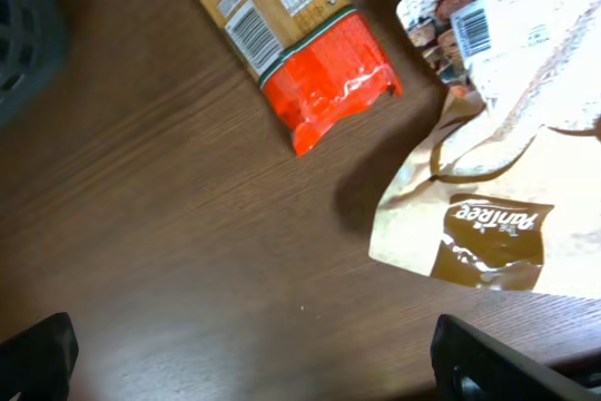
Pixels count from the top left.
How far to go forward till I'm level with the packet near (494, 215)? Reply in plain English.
In the gripper's forward direction, the gap from the tips to the packet near (494, 215) measures 14.3 centimetres.
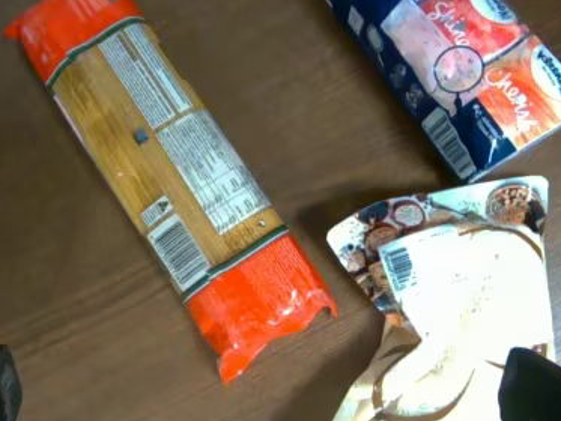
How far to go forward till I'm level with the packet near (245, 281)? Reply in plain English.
In the gripper's forward direction, the gap from the tips to the packet near (245, 281) measures 18.1 centimetres.
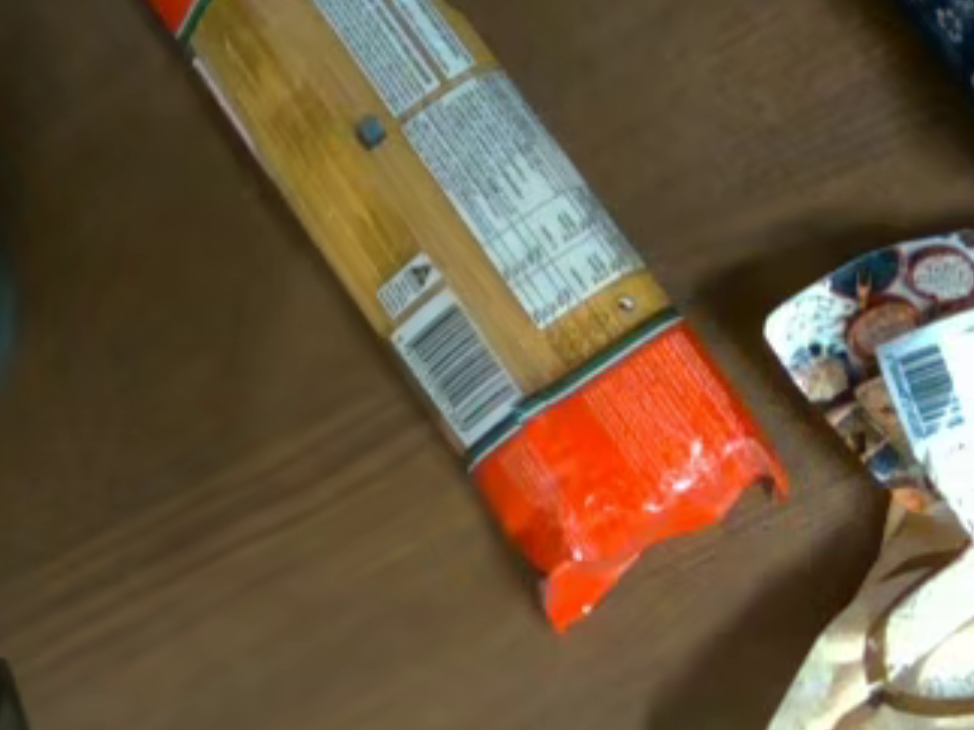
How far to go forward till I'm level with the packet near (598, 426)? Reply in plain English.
In the gripper's forward direction, the gap from the tips to the packet near (598, 426) measures 18.7 centimetres.
